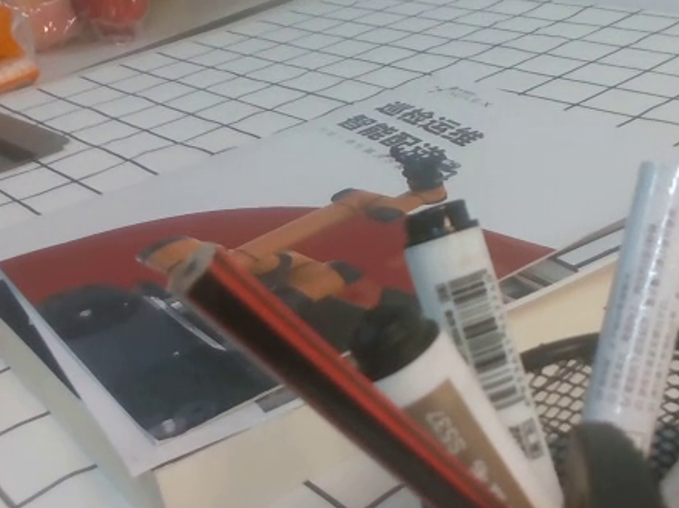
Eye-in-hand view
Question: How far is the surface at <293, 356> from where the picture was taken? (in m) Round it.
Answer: approximately 0.11 m

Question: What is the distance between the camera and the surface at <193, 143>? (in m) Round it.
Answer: approximately 0.64 m

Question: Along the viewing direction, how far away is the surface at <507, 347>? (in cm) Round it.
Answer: approximately 17 cm

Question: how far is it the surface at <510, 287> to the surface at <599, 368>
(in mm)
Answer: approximately 158 mm

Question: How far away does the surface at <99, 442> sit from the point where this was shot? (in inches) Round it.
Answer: approximately 13 in

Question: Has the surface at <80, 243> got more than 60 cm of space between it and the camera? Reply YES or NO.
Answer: NO

